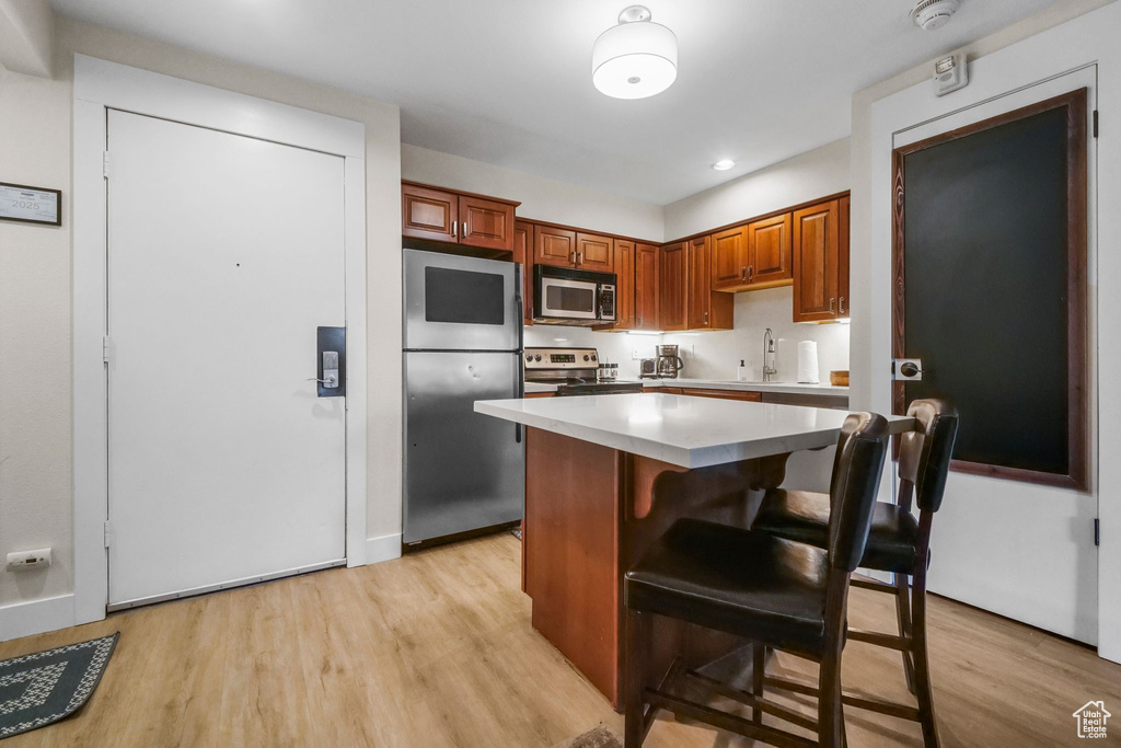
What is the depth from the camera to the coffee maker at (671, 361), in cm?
483.2
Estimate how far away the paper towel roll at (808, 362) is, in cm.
360.0
